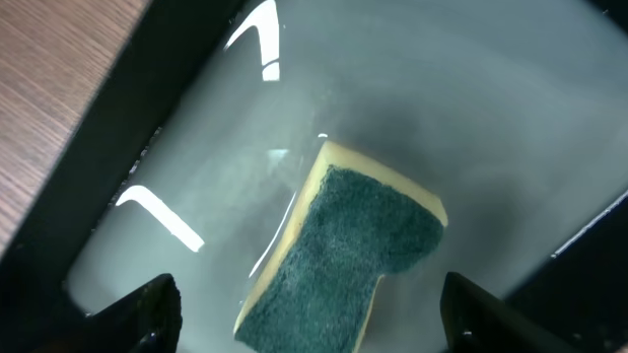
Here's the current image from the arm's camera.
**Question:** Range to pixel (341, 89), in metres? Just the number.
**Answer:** 0.139

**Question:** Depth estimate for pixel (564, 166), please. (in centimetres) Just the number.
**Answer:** 13.6

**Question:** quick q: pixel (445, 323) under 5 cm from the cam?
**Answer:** nope

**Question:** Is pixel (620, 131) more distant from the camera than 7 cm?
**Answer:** yep

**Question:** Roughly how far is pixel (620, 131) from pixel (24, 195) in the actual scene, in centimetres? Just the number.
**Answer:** 27.4

